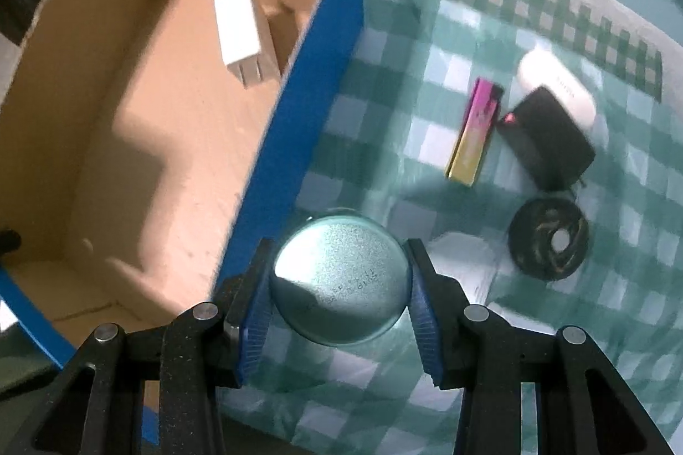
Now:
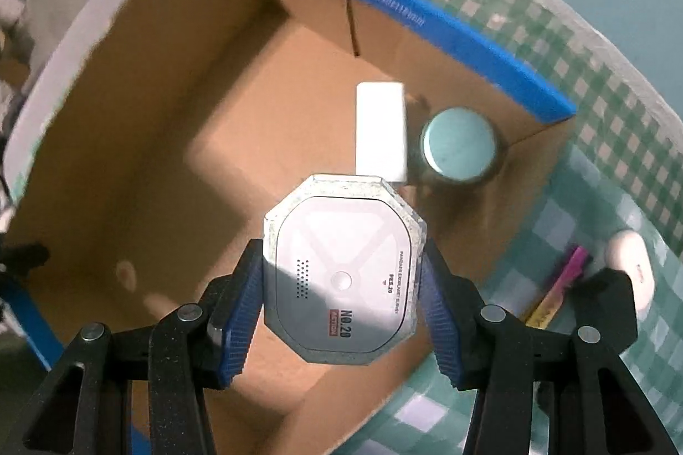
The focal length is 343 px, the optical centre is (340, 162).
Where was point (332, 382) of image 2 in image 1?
hidden
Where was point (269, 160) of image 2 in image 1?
[176, 96]
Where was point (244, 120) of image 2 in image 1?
[153, 76]
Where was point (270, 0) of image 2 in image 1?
out of view
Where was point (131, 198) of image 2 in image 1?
[81, 174]
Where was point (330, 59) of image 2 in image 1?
[209, 7]
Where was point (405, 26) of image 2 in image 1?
out of view
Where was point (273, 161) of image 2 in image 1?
[179, 96]
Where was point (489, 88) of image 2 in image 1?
out of view
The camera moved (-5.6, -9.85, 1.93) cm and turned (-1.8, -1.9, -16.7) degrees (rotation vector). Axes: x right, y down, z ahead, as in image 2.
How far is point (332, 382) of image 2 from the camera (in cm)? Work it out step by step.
In image 1: hidden, so can't triangulate
Estimated depth ≈ 18.9 cm
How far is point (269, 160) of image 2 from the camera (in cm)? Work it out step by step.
In image 1: (176, 96)
Lens distortion: too large to triangulate
Estimated depth ≈ 24.5 cm
